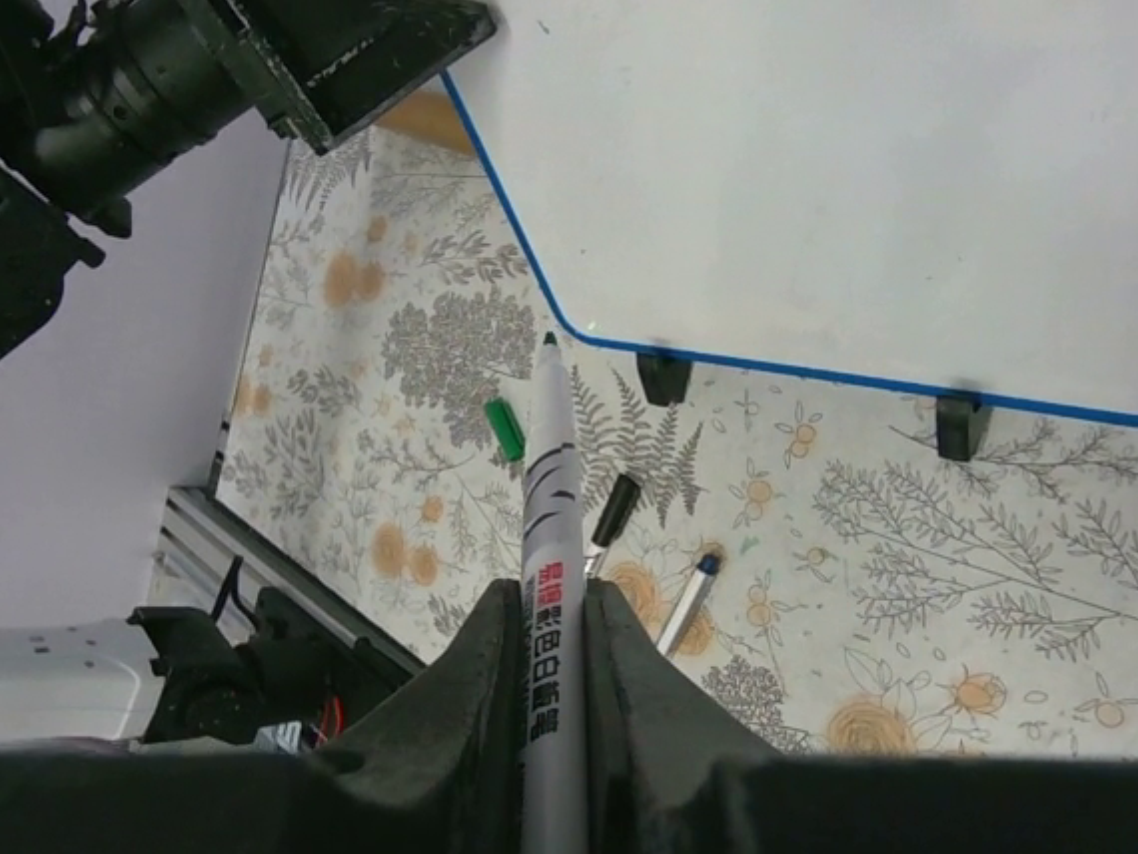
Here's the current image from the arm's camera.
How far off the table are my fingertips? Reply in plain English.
To bring its tips level with the table, the hand must descend 27.6 centimeters.
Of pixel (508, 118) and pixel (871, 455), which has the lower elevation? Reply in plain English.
Of pixel (508, 118) and pixel (871, 455), pixel (871, 455) is lower.
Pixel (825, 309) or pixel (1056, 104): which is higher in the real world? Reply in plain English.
The one that's higher is pixel (1056, 104).
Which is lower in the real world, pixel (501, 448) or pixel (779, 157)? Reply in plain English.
Of pixel (501, 448) and pixel (779, 157), pixel (501, 448) is lower.
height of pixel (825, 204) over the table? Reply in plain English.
Relative to the table, the height of pixel (825, 204) is 8.7 centimeters.
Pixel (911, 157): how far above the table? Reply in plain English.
Measured up from the table, pixel (911, 157) is at 10.1 centimeters.
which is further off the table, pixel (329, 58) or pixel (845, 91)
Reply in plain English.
Of pixel (329, 58) and pixel (845, 91), pixel (329, 58) is higher.
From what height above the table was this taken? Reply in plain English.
The camera is 38.8 centimeters above the table.
